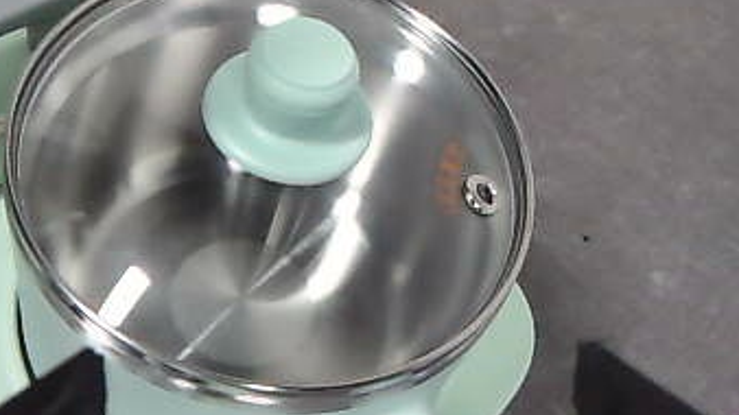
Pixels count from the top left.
**Is the gripper pointing at the lid located at 270,173 tightly enough, meaning within 2 in?**
Yes

**How far is the mint-green knob from the end of the gripper fingers? Tell me briefly.**
Straight-line range from the fingertips to the mint-green knob: 5.7 in.

